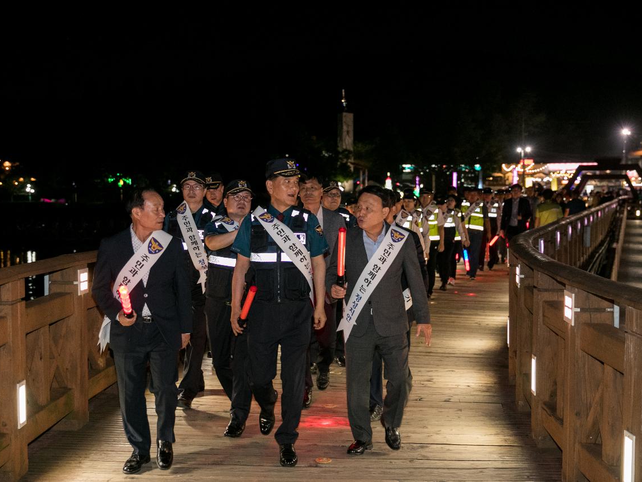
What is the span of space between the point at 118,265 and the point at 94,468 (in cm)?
142

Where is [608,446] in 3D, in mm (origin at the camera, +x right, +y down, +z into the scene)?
(1552, 1107, 4301)

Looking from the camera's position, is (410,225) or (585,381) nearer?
(585,381)

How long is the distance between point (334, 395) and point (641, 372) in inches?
173

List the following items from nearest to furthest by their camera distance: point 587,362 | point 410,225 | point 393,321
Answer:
1. point 587,362
2. point 393,321
3. point 410,225

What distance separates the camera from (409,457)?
226 inches

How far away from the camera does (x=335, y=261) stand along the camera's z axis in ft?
19.7

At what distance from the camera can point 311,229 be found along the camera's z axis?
5.72m

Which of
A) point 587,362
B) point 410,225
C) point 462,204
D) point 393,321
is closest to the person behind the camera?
point 587,362

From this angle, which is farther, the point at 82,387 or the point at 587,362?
the point at 82,387

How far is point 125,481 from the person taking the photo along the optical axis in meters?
5.19

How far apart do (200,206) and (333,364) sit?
2.71 m

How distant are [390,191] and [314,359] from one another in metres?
2.68

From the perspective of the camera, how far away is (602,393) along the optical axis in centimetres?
448

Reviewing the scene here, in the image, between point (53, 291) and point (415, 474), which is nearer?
point (415, 474)

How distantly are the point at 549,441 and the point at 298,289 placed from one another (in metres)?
2.25

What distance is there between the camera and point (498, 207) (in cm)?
2025

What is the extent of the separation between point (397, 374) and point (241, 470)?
1.28 m

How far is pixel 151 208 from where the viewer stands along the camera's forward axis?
17.5 ft

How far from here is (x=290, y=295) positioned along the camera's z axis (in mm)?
5617

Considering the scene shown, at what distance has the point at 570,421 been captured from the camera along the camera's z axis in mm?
4844

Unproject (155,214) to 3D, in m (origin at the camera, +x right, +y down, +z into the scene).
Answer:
(-1.11, -0.18, 5.34)

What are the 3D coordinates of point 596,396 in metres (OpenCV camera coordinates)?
(1.57, 0.89, 4.54)
